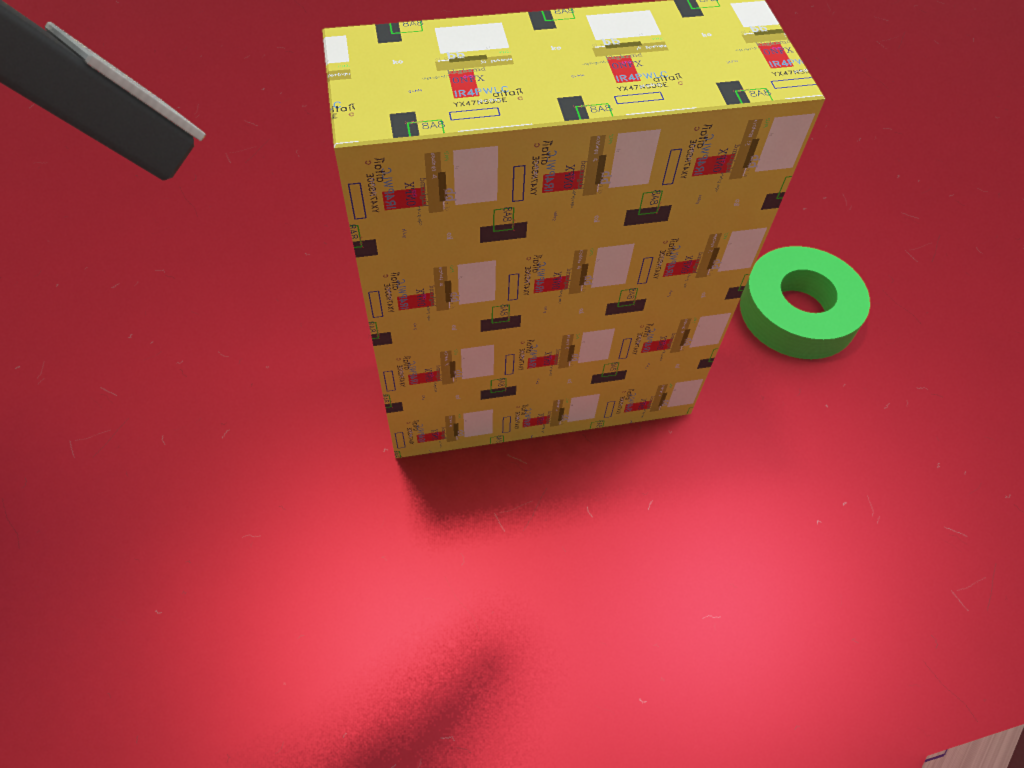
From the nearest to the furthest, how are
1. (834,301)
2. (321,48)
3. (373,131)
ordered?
1. (373,131)
2. (834,301)
3. (321,48)

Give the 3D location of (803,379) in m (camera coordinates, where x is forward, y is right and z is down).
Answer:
(0.440, 0.161, -0.002)

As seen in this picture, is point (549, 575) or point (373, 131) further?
point (549, 575)

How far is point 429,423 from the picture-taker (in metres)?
0.383

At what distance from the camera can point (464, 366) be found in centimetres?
34.8

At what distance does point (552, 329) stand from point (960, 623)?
9.23 inches

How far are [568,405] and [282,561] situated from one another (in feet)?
0.509

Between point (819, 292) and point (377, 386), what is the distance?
26.1 cm

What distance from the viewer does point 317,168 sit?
0.519 meters

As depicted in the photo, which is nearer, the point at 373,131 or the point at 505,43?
the point at 373,131

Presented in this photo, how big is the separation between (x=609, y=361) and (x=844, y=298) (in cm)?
16.8

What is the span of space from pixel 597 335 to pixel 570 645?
0.139 meters

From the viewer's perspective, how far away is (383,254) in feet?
0.920

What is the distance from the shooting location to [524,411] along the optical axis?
0.390 meters

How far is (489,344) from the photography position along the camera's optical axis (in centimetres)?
33.8

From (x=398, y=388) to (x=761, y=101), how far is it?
0.187 meters

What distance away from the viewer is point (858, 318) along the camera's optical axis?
0.441 m

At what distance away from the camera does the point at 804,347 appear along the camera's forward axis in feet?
1.442

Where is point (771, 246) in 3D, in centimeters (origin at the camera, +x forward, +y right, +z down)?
(49.4, 16.1, -8.5)

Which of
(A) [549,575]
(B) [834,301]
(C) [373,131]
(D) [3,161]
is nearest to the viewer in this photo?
(C) [373,131]

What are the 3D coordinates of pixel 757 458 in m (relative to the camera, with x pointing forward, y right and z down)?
(0.412, 0.127, 0.039)

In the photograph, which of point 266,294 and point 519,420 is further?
point 266,294

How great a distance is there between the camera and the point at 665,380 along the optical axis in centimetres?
39.0
